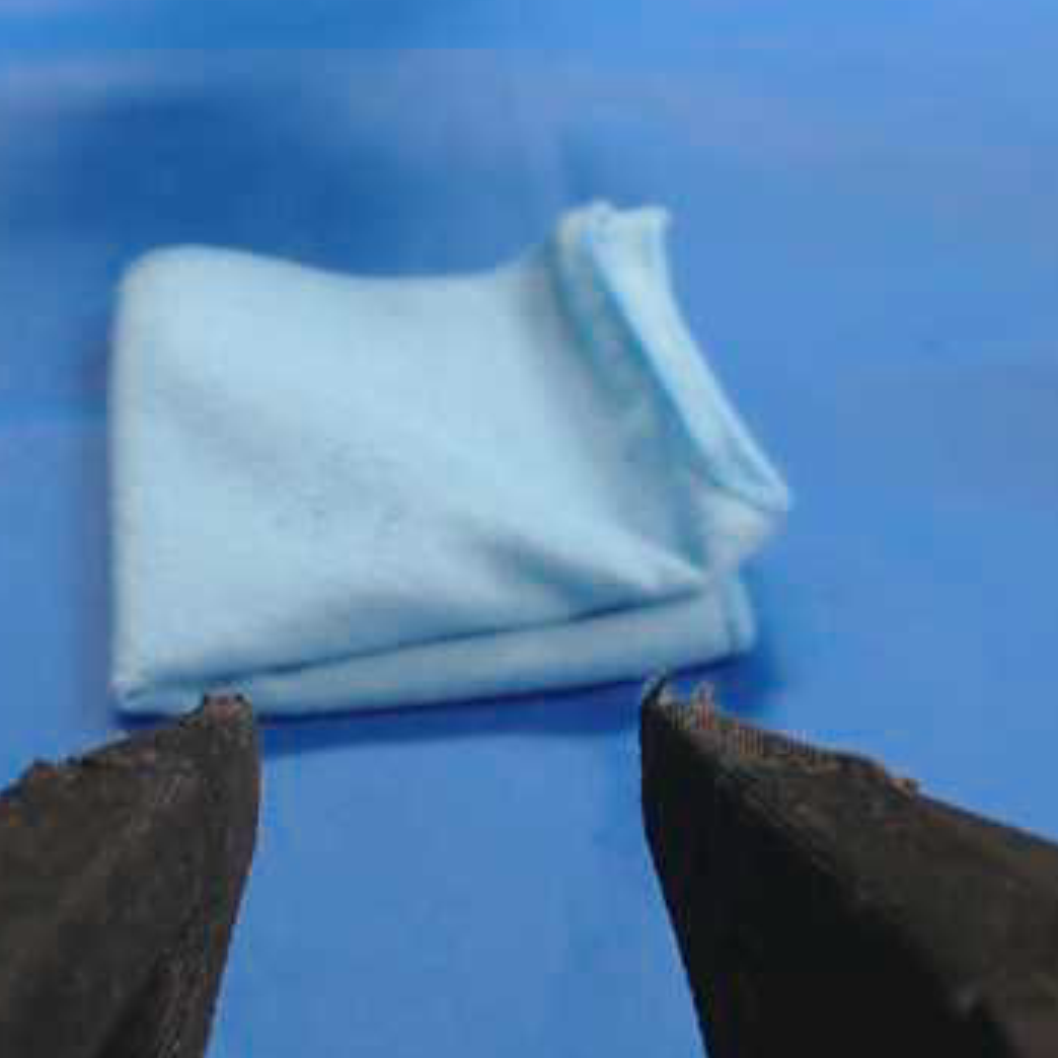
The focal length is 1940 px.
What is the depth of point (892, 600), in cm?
43.4
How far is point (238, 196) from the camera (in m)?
0.55
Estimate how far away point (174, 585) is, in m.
0.42
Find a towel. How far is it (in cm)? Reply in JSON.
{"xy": [402, 490], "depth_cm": 44.5}
